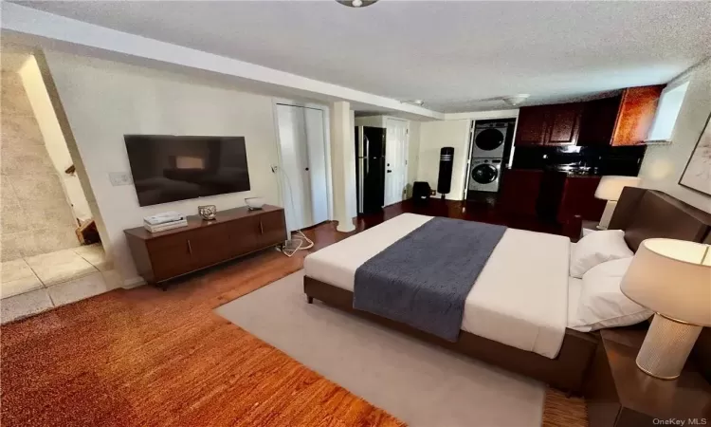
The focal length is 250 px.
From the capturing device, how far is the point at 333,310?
7.47ft

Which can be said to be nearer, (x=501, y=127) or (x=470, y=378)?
(x=470, y=378)

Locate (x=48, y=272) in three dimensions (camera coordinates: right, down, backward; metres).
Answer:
(-3.50, 0.68, -2.88)

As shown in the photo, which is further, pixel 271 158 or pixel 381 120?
pixel 381 120

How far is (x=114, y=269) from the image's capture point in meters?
2.78

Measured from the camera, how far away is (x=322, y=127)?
4371 millimetres

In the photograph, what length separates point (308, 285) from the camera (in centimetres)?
226

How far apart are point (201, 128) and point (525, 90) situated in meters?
4.28

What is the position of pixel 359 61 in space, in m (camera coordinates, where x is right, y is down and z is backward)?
(0.04, -1.42, -2.36)

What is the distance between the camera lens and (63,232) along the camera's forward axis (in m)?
3.49

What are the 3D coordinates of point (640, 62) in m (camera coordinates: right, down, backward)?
(2.56, -1.36, -2.27)

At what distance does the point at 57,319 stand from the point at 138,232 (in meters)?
0.88

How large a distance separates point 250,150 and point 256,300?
6.71 feet

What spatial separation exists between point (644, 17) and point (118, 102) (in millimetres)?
4074

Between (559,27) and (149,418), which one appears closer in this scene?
(149,418)

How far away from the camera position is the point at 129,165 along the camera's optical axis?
8.30ft

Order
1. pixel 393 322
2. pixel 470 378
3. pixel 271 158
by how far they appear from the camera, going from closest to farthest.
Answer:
pixel 470 378
pixel 393 322
pixel 271 158

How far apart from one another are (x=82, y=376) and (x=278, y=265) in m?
1.76

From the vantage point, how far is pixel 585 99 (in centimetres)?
416

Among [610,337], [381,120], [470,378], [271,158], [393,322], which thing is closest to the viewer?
[610,337]

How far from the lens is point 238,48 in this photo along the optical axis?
2.11 metres

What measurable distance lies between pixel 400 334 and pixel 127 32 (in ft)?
9.99

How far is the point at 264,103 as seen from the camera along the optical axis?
3494 millimetres
